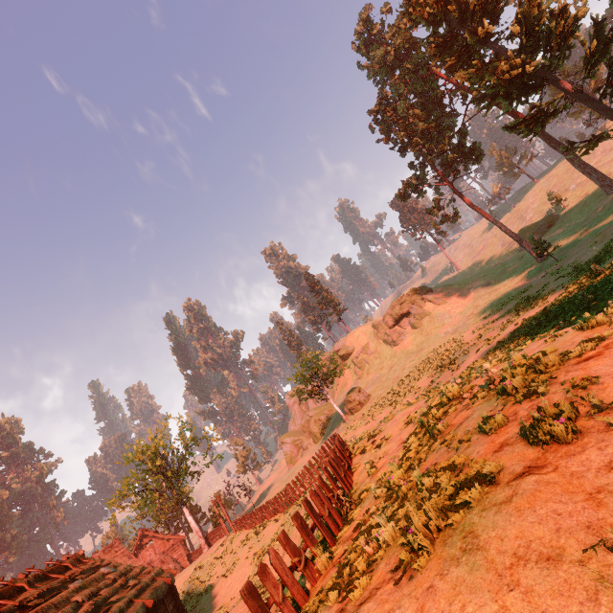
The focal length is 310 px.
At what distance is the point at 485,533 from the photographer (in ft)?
12.7

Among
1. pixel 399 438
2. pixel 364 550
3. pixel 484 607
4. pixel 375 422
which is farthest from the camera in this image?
pixel 375 422

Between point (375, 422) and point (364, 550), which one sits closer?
point (364, 550)

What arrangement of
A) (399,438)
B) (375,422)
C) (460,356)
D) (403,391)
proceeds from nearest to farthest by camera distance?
1. (399,438)
2. (460,356)
3. (375,422)
4. (403,391)

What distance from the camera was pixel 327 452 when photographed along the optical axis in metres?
19.6

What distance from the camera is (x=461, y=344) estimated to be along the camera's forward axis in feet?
101

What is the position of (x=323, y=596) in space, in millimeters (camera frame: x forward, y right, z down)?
(5867, 321, 5546)

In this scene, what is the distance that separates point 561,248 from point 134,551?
67.1 m

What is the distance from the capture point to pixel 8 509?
73688mm

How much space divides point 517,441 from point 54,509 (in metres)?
107

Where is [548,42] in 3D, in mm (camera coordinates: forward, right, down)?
(28375, 22390, -24429)

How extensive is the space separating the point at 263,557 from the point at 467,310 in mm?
34927

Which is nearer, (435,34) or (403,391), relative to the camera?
(403,391)

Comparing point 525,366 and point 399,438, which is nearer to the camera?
point 525,366

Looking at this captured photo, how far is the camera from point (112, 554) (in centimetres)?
3431

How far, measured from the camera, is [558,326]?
1374cm

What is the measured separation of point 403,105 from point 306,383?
38687mm

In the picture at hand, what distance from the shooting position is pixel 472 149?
1481 inches

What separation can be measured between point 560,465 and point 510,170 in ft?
285

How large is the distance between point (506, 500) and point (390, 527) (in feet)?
7.42

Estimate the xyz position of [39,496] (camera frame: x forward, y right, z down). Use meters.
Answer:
(77.69, -67.61, 48.19)

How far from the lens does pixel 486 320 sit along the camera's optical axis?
32562mm

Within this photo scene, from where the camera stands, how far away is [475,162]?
1486 inches
